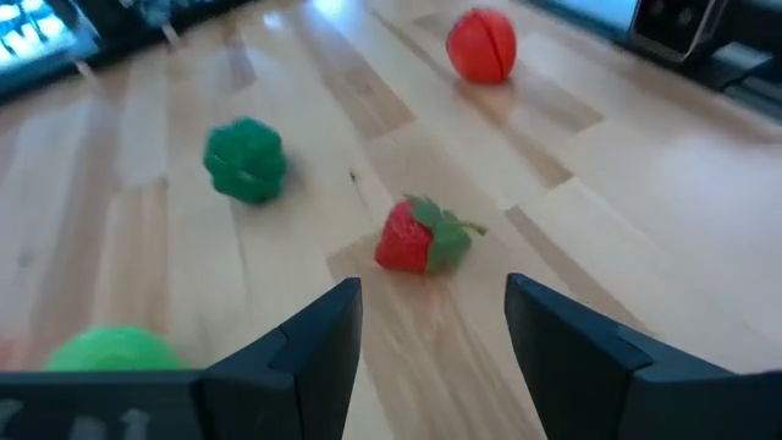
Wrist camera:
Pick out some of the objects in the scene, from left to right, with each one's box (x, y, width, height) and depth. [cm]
- green ball: [45, 326, 138, 46], 15.0 cm
- green faceted object: [204, 117, 83, 87], 22.3 cm
- red strawberry: [375, 196, 110, 78], 17.3 cm
- red ball: [446, 9, 71, 74], 25.3 cm

